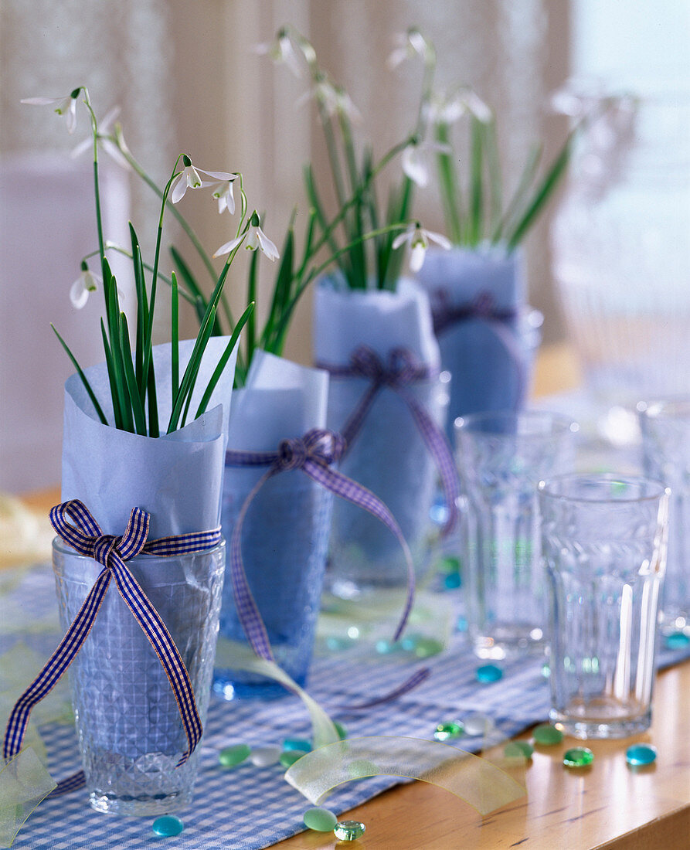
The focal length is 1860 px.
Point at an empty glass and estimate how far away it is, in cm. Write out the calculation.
Pixel: (603, 600)
Endpoints: (601, 737), (603, 474)
Size in the image = sqrt((603 - 601)^2 + (737 - 474)^2) = 263 px
Actual size ≈ 13.2 cm
Depth = focal length * actual size / size in the image = 1860 * 13.2 / 263 = 93.4 cm
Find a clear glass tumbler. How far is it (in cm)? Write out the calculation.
Pixel: (139, 678)
Endpoints: (132, 814), (147, 555)
Size in the image = sqrt((147 - 132)^2 + (814 - 555)^2) = 259 px
Actual size ≈ 11.9 cm
Depth = focal length * actual size / size in the image = 1860 * 11.9 / 259 = 85.5 cm
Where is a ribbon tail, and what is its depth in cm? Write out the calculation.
Pixel: (161, 652)
Endpoints: (113, 553), (201, 739)
Size in the image = sqrt((201 - 113)^2 + (739 - 553)^2) = 206 px
Actual size ≈ 9.1 cm
Depth = focal length * actual size / size in the image = 1860 * 9.1 / 206 = 82.2 cm
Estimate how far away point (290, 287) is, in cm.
102.2
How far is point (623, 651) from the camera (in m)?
0.934
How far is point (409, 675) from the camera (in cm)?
102.2
